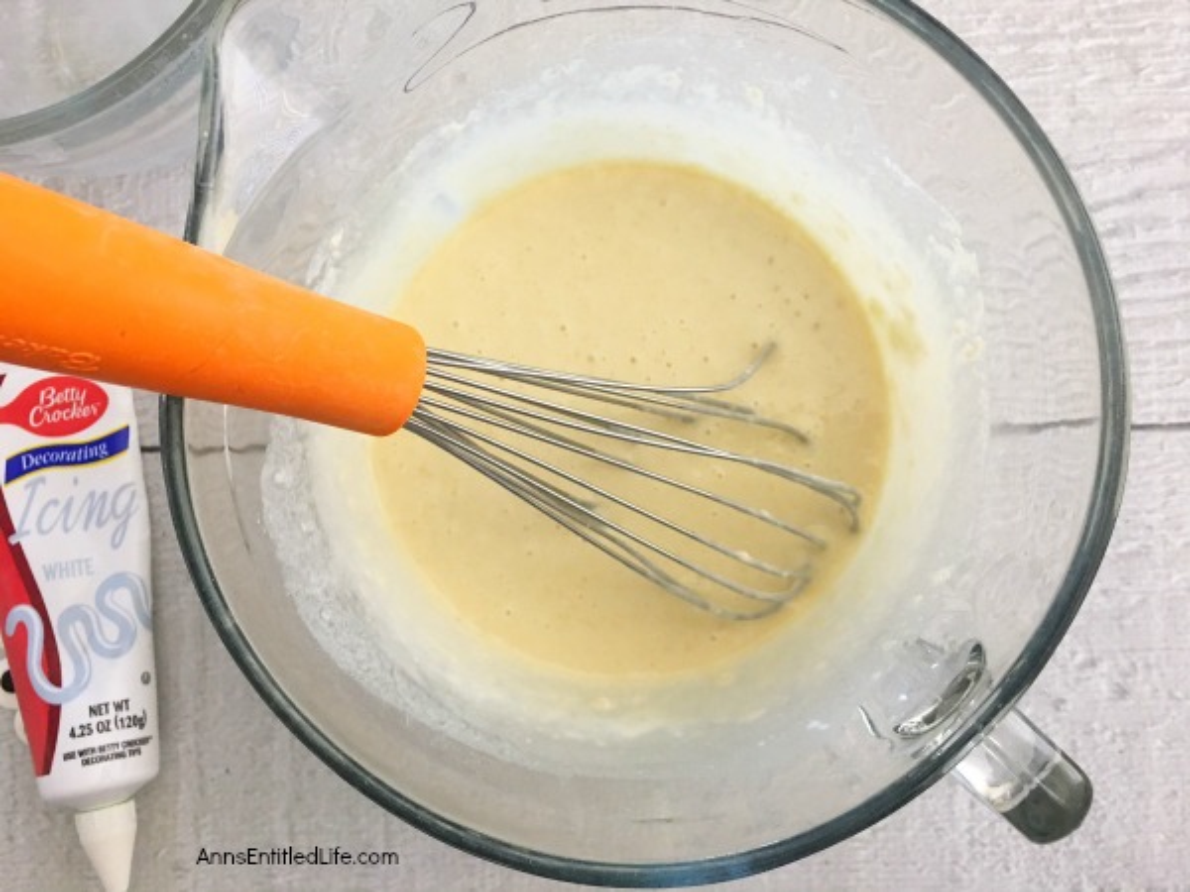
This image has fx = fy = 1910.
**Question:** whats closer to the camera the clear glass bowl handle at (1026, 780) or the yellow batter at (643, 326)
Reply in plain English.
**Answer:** In the comparison between the clear glass bowl handle at (1026, 780) and the yellow batter at (643, 326), the closer to the camera is the clear glass bowl handle.

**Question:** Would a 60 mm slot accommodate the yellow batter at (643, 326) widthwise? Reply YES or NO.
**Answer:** NO

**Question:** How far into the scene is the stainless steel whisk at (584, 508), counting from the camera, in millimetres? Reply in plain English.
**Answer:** The stainless steel whisk at (584, 508) has a depth from the camera of 482 mm.

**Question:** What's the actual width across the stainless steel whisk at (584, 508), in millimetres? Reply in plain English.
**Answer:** Side to side, the width of the stainless steel whisk at (584, 508) is about 70 mm.

